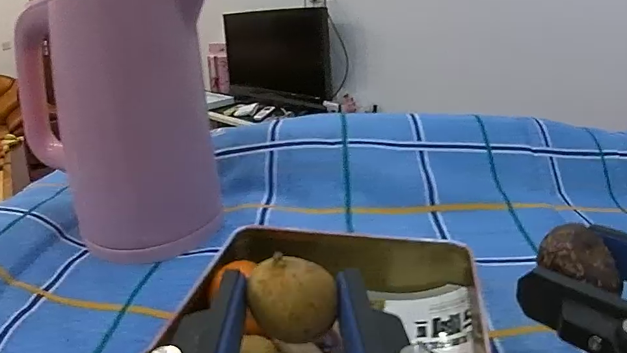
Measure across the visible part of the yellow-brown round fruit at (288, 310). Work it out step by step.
Physical size ~ 2.6 cm
Endpoints: (281, 341), (301, 258)
Size in pixels = sqrt((301 - 281)**2 + (341 - 258)**2) = 85 px
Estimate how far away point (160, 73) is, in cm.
27.2
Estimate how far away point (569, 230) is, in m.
0.119
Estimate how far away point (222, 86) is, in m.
2.455
